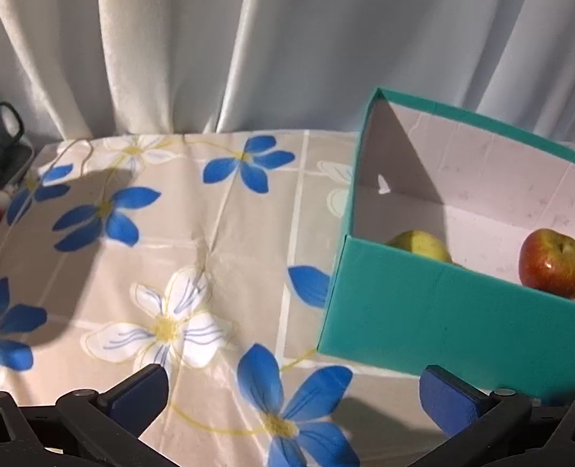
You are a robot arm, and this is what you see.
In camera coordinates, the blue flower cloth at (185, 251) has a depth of 12.4 inches.
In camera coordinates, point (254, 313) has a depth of 11.2 inches.
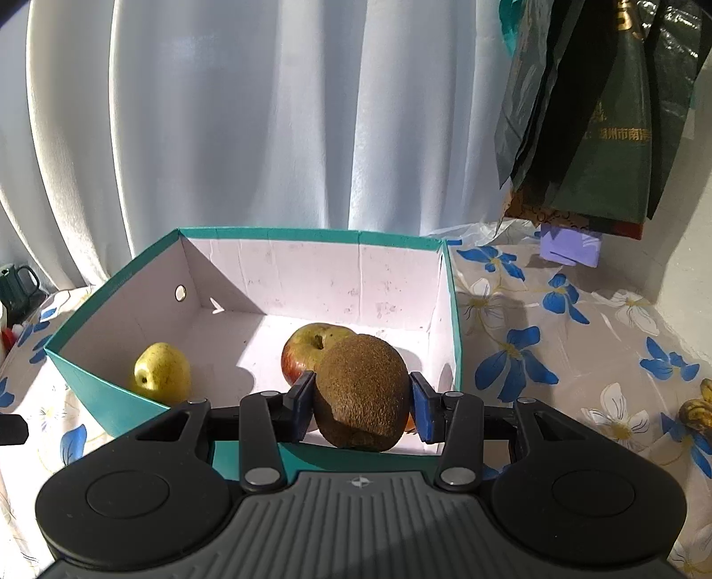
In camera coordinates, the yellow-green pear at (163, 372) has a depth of 8.9 inches.
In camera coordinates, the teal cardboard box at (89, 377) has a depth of 6.0 inches.
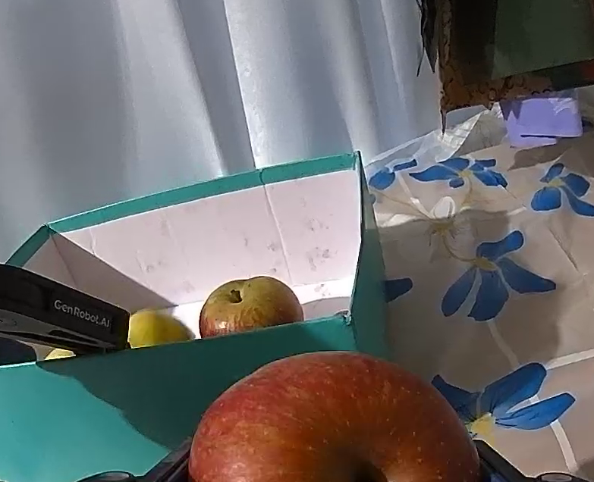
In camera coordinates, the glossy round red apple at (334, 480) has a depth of 3.7 inches.
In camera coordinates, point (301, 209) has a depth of 17.6 inches.
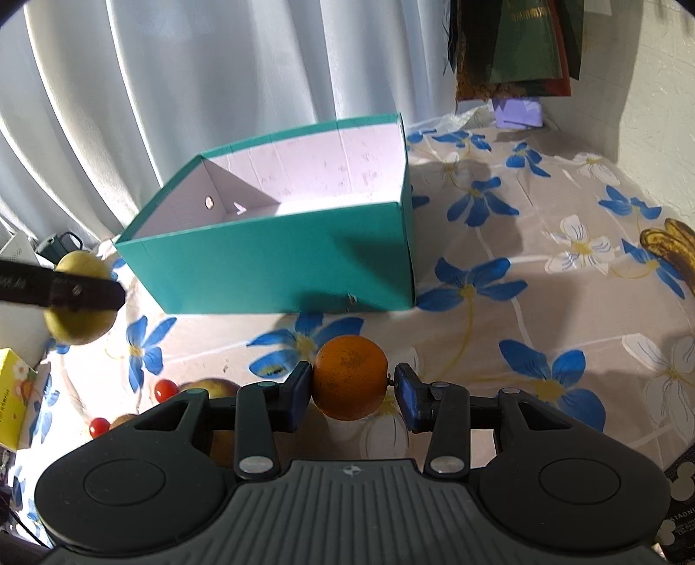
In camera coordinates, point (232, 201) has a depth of 18.1 inches.
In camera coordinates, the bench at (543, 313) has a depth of 9.6 inches.
